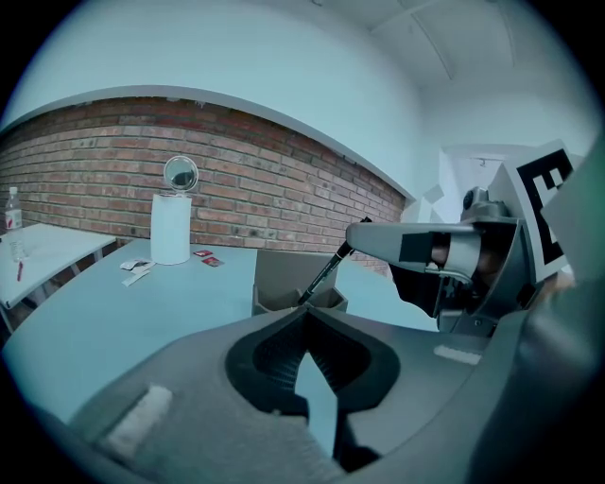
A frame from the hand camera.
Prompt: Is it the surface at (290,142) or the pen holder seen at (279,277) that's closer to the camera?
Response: the pen holder seen at (279,277)

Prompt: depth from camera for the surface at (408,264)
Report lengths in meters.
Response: approximately 0.082 m

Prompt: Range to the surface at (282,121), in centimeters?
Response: approximately 55.0 cm

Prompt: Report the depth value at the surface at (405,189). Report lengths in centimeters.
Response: approximately 105.9 cm

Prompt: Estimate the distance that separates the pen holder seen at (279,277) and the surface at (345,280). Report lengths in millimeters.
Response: approximately 408 mm

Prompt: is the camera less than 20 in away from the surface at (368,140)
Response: no

